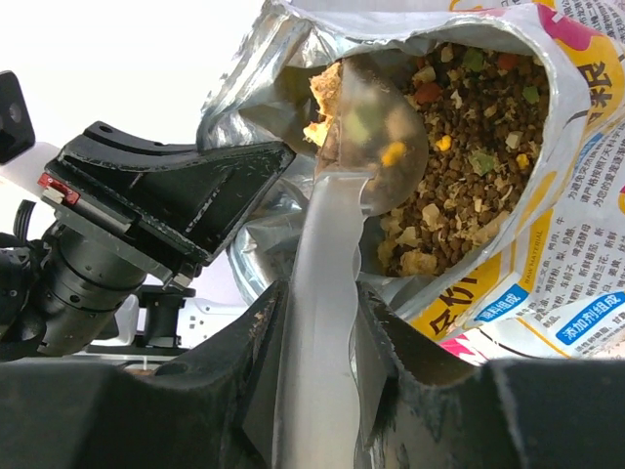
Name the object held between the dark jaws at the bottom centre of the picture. It is a translucent plastic scoop.
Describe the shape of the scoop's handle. The handle is long, narrow and mostly straight.
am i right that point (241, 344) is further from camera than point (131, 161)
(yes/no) No.
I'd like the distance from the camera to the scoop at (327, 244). 13.7 cm.
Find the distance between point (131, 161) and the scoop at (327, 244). 15.4 cm.
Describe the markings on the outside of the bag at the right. It is printed with Chinese characters, along with patches of yellow, blue and pink.
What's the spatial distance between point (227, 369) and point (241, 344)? 1.6 cm.
